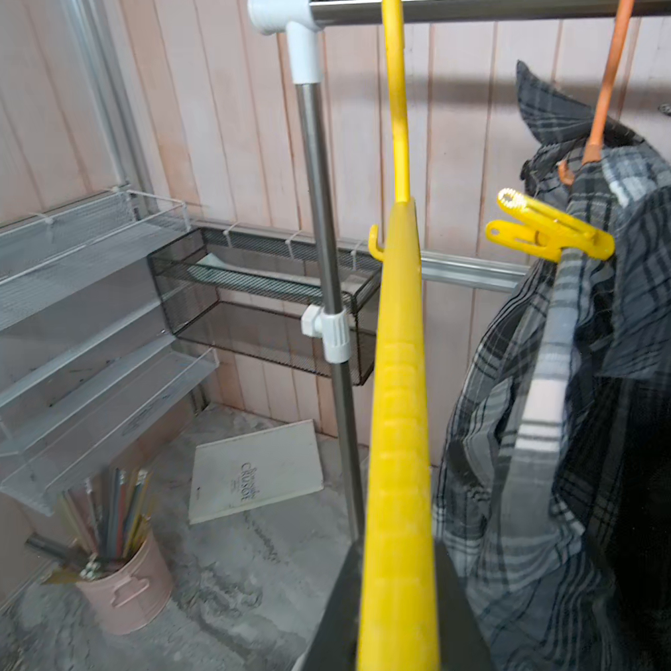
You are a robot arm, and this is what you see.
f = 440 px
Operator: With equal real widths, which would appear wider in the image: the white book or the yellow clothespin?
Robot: the yellow clothespin
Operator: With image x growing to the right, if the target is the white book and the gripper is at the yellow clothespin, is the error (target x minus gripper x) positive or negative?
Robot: negative
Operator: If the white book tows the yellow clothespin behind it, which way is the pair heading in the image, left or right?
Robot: left
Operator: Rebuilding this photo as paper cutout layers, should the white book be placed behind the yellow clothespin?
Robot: yes
